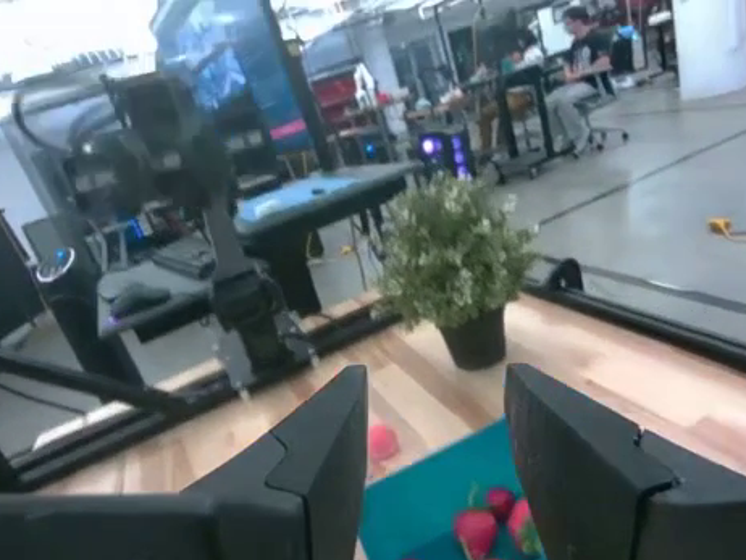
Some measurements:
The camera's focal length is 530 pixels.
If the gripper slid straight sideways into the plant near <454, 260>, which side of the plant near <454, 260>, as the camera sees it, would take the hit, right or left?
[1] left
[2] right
[1] left
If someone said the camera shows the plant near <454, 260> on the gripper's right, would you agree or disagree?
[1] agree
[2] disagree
[1] agree
